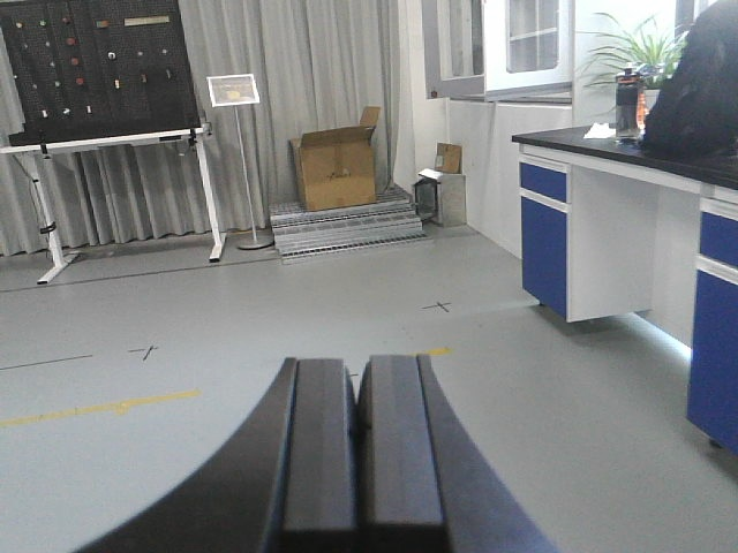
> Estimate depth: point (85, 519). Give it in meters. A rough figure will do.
Close to 1.5 m.
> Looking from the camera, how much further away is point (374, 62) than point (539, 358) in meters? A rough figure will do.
Estimated 2.1 m.
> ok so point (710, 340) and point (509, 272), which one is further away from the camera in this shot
Point (509, 272) is farther.
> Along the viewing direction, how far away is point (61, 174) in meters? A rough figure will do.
4.1 m, roughly.
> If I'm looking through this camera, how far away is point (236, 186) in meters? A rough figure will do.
The camera is 4.3 m from point (236, 186).
